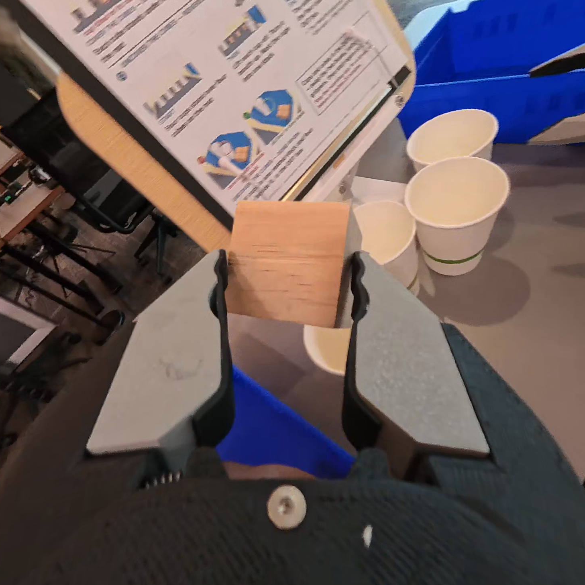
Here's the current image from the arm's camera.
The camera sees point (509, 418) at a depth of 7 cm.
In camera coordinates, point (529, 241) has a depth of 36 cm.
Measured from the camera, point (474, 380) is 8 cm away.
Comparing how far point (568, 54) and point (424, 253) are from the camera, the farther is point (424, 253).
